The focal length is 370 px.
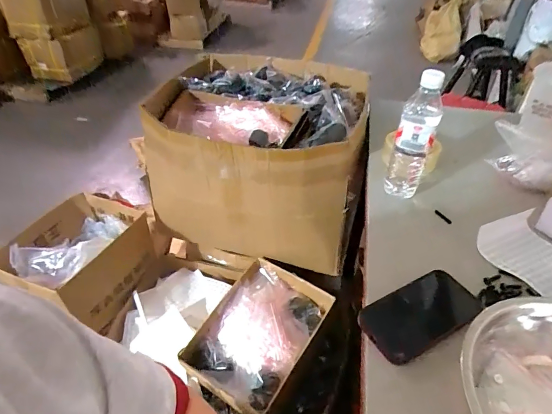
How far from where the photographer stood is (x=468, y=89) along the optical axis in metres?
2.289

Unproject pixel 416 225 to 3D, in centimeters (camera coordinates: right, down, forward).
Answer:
(25.5, 3.3, 67.2)

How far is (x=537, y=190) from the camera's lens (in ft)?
2.265

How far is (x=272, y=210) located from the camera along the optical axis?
2.843 ft

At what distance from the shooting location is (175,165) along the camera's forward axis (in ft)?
2.794

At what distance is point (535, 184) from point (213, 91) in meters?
0.772

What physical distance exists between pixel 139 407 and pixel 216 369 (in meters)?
0.559

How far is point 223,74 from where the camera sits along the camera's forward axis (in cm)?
109.4

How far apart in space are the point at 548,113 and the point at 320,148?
19.47 inches

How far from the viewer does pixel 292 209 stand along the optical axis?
851 mm

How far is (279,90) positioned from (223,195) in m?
0.348

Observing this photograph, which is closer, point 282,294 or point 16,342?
point 16,342

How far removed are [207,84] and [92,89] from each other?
6.432ft

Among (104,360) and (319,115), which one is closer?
(104,360)

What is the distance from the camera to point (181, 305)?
3.379ft

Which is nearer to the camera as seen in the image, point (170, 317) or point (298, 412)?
point (298, 412)

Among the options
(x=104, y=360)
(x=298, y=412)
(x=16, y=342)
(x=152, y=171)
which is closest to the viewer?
(x=16, y=342)

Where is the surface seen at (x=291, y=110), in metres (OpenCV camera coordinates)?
(0.036, -0.231, 0.887)

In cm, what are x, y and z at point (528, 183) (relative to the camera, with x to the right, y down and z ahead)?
(47.9, -4.4, 70.1)

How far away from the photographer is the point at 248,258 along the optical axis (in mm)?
1056

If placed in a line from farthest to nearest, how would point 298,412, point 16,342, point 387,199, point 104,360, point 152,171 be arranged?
point 152,171 > point 298,412 > point 387,199 > point 104,360 > point 16,342

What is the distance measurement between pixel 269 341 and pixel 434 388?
0.483 meters

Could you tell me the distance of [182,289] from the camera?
1068 millimetres
